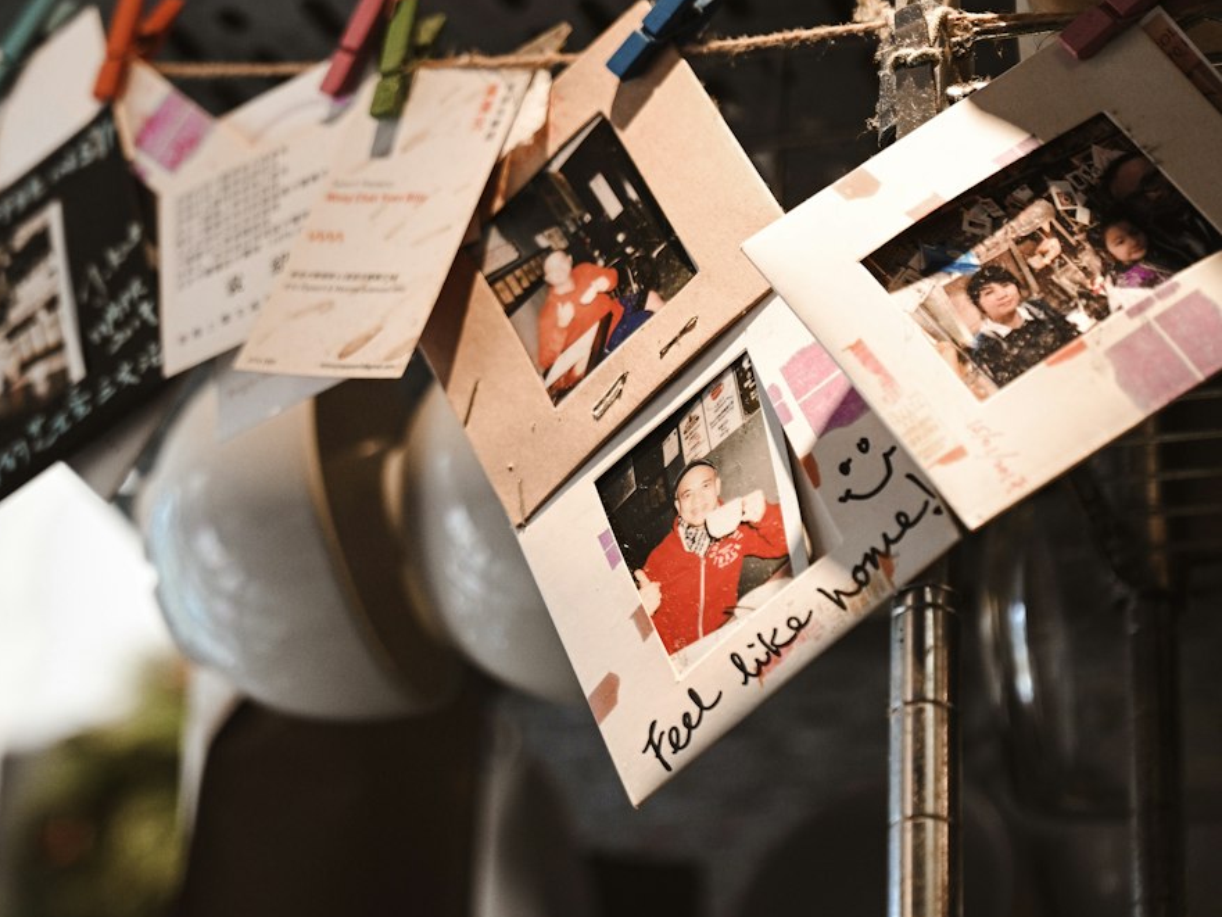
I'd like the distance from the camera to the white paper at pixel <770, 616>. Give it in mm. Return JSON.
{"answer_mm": 566}
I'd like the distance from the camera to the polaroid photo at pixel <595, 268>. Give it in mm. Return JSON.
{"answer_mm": 642}
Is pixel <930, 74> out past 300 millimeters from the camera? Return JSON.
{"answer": true}
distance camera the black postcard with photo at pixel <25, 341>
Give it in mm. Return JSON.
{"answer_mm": 741}
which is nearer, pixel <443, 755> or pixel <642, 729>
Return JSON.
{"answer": "pixel <642, 729>"}
